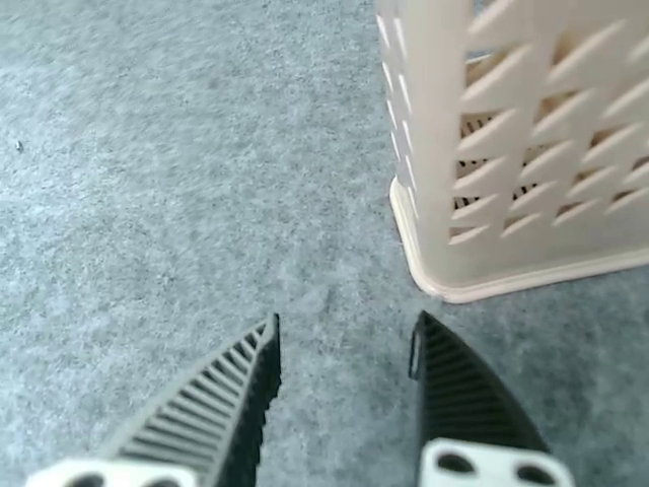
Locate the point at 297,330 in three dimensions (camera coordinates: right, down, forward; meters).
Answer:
(-0.010, 0.034, 0.185)

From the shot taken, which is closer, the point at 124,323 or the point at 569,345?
the point at 569,345

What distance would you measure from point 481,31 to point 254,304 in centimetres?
14.2

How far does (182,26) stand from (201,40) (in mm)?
24

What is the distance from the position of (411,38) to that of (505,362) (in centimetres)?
12.1

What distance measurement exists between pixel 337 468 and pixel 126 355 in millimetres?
102

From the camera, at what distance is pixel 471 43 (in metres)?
0.08

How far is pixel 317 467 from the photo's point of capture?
0.16 m

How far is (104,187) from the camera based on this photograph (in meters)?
0.25

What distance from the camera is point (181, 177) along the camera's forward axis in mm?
240

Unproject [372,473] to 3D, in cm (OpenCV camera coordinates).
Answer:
(1.7, 7.7, 15.5)

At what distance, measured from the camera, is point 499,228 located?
14.4 centimetres

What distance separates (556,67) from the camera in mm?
90

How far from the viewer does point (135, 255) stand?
22.2cm

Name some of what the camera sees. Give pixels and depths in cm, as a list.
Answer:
- basket (507, 152): 11.1 cm

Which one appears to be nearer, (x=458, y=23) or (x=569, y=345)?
(x=458, y=23)

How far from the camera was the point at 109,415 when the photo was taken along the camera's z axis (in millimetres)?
186
